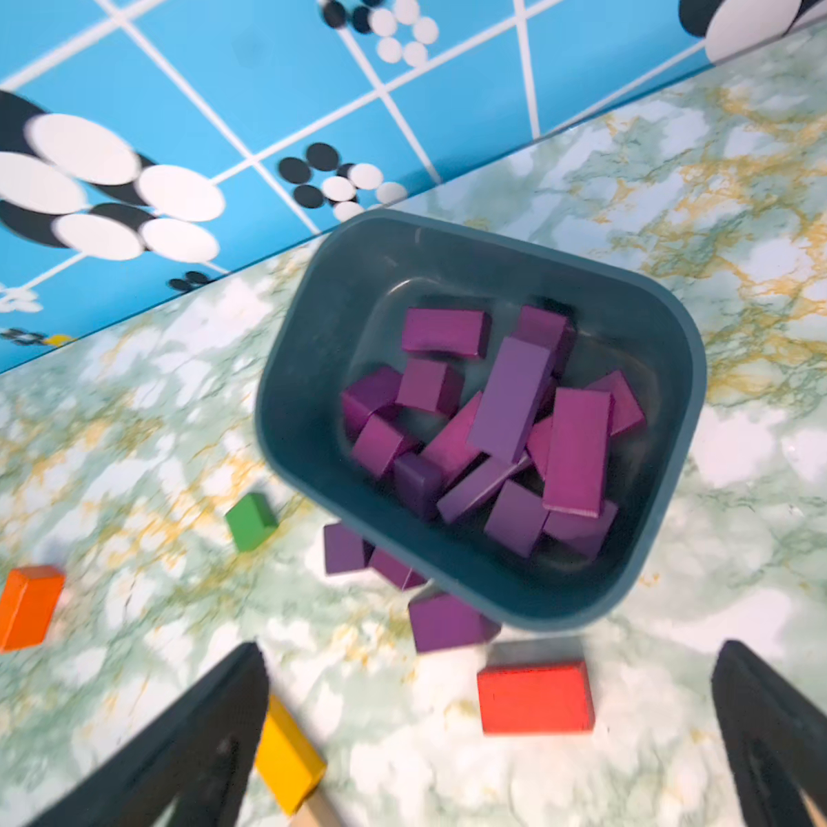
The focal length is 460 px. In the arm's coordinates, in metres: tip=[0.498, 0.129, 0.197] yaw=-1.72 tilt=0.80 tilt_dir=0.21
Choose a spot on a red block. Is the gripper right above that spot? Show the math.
Red block: at (536, 699)
Spot straight below the gripper: (573, 600)
Gap right in the image ≈ -0.029 m
Gap up in the image ≈ -0.052 m
Image right, in the arm's axes = (cos(yaw), sin(yaw)) = (cos(-1.72), sin(-1.72)) = (-0.149, -0.989)
Image up, in the arm's axes = (-sin(yaw), cos(yaw)) = (0.989, -0.149)
Move = gap right × image right + gap up × image up = -0.029 × (-0.149, -0.989) + (-0.052) × (0.989, -0.149) = (-0.047, 0.036) m
New position = tip + move = (0.498, 0.129) + (-0.047, 0.036) = (0.451, 0.165) m
Length of the move = √((-0.047)² + 0.036²) = 0.059 m
Lined up (within 0.02 m)? 0.059 ≥ 0.02, so no
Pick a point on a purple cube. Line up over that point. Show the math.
Purple cube: at (517, 515)
Spot straight below the gripper: (573, 600)
Gap right in the image ≈ -0.032 m
Gap up in the image ≈ 0.037 m
Image right, in the arm's axes = (cos(yaw), sin(yaw)) = (cos(-1.72), sin(-1.72)) = (-0.149, -0.989)
Image up, in the arm's axes = (-sin(yaw), cos(yaw)) = (0.989, -0.149)
Move = gap right × image right + gap up × image up = -0.032 × (-0.149, -0.989) + 0.037 × (0.989, -0.149) = (0.041, 0.026) m
New position = tip + move = (0.498, 0.129) + (0.041, 0.026) = (0.539, 0.155) m
Length of the move = √(0.041² + 0.026²) = 0.049 m
Already lined up (within 0.02 m)? 0.049 ≥ 0.02, so no
